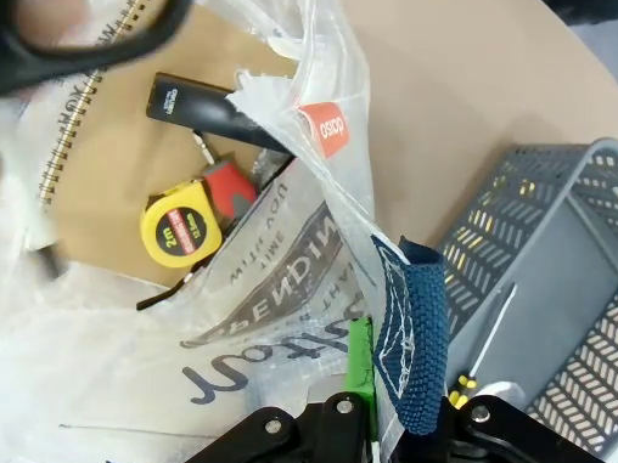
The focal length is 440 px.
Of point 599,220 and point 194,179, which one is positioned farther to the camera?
point 599,220

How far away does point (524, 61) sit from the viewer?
0.34 metres

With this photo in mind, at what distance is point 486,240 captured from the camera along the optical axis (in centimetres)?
30.3

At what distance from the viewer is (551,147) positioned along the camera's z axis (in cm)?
28.9

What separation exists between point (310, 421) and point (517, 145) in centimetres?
34.0

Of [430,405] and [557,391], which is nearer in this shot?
[430,405]

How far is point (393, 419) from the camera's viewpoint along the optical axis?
3.75 inches

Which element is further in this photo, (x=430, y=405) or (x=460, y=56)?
(x=460, y=56)

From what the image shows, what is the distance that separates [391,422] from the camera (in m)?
0.10

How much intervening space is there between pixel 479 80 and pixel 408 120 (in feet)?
0.25

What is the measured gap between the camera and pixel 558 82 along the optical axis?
0.34 m

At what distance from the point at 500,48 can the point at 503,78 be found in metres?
0.03

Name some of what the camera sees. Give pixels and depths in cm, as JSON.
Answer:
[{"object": "yellow tape measure", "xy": [179, 227], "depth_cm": 31.8}]

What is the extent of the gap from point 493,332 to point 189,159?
0.31m

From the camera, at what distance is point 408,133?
35.2cm

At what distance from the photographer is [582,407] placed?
35.6 centimetres

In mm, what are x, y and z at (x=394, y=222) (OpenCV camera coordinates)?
(73, -7, 369)

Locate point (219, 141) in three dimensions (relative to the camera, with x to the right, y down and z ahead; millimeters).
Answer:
(-65, -65, 309)
